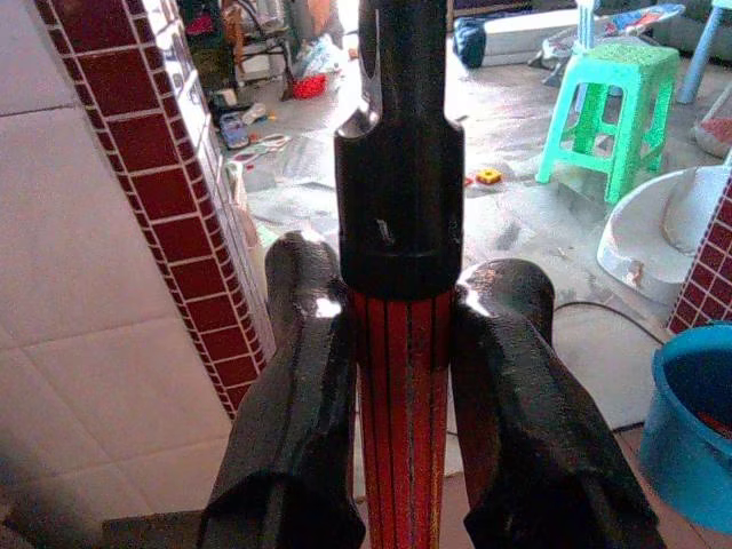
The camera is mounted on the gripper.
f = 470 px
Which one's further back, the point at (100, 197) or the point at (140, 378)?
point at (140, 378)
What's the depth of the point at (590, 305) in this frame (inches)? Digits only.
44.9
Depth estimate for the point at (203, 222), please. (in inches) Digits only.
17.7
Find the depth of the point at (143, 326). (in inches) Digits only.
20.5
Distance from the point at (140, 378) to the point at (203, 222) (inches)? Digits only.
9.7
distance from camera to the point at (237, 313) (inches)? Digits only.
20.5
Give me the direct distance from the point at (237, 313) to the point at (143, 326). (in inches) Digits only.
4.2
